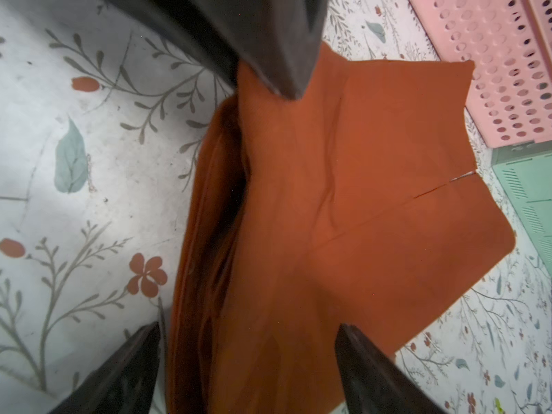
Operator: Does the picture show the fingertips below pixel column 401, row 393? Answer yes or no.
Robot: no
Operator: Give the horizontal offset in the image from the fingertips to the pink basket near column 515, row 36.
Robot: right: 294 millimeters
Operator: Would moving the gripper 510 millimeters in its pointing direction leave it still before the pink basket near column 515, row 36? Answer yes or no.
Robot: no
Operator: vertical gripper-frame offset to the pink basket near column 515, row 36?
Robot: up: 128 millimeters
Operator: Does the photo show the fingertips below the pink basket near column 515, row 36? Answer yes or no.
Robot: yes
